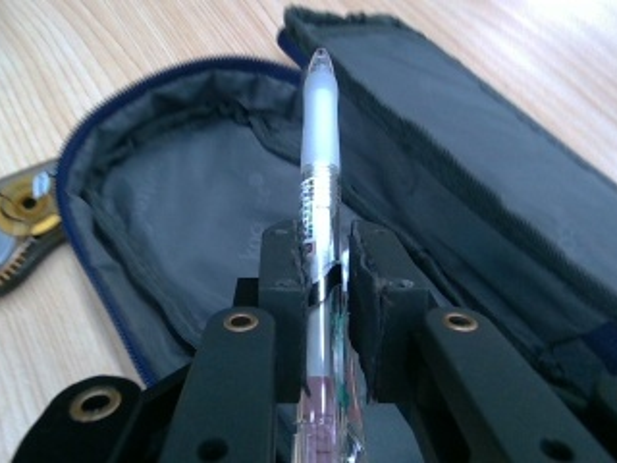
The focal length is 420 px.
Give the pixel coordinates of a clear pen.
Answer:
[319, 145]

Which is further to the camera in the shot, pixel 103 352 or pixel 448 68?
pixel 448 68

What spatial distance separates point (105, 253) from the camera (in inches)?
5.72

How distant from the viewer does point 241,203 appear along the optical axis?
185mm

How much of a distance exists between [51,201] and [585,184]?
22.7cm

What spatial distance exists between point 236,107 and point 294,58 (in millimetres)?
36

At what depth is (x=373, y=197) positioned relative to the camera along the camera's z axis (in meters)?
0.19

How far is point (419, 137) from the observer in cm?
15.8

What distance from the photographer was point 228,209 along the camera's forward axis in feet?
0.60

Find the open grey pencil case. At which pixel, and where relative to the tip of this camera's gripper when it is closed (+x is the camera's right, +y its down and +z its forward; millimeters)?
(201,193), offset (-51, -25, 70)

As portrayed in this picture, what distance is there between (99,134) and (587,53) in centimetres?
28.6

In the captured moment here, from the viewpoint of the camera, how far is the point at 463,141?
16.4cm

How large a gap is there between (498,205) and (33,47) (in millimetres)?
261

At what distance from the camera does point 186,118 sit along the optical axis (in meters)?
0.20

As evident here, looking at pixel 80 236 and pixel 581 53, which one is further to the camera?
pixel 581 53

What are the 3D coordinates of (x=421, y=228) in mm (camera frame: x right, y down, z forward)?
(47, -1, 176)

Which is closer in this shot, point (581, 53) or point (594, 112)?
point (594, 112)

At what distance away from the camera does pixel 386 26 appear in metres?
0.23

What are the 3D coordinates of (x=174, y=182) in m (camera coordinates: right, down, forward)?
(-0.059, -0.022, 0.181)
